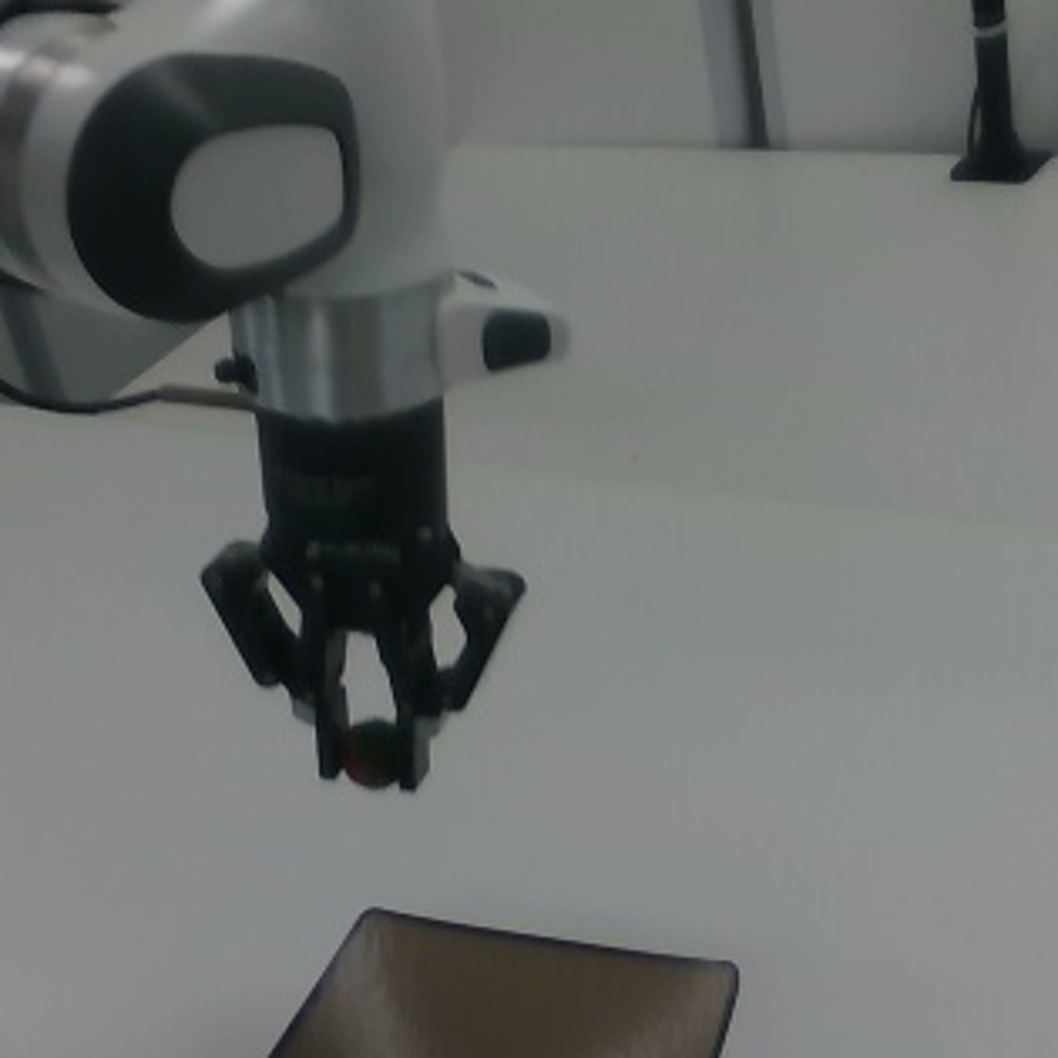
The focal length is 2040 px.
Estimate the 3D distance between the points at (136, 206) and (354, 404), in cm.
13.5
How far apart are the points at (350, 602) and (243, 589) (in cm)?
4.7
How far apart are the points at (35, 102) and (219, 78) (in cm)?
6.0
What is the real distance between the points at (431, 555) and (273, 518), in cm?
6.4
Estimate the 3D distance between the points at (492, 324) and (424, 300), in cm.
3.6
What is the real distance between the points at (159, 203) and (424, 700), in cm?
26.9
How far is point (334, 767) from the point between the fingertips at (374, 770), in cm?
1.8
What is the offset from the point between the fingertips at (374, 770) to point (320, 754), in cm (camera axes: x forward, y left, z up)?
-1.0, 2.2, 0.8
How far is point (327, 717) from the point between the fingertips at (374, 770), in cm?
3.6
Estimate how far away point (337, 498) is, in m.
0.787
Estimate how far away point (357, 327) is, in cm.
75.1
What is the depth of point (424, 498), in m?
0.804
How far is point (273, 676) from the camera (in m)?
0.861
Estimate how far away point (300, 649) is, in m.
0.846
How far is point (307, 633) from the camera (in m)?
0.841
